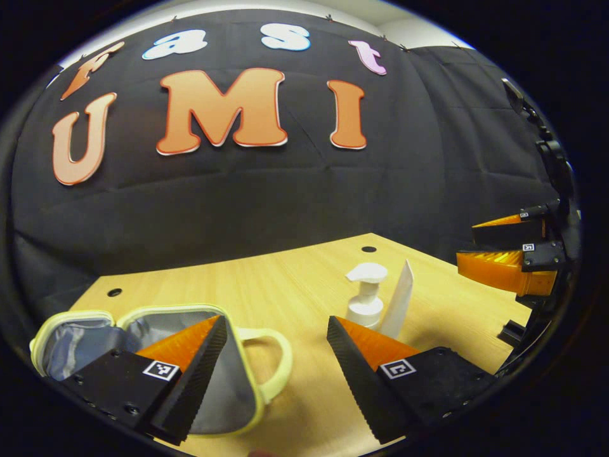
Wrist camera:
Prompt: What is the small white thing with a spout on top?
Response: A pump dispenser bottle

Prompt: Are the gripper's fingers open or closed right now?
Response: The gripper is open, with a wide gap between its two fingers.

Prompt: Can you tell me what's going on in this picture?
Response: A fisheye view shows a gripper with orange fingers over a light wooden table holding a pale yellow-rimmed container with a handle and a white pump bottle, in front of a black curtain with letters reading "Fast UMI".

Prompt: What distance separates the pump bottle located at (x=367, y=294) from the camera, in inches?
Response: 8.8

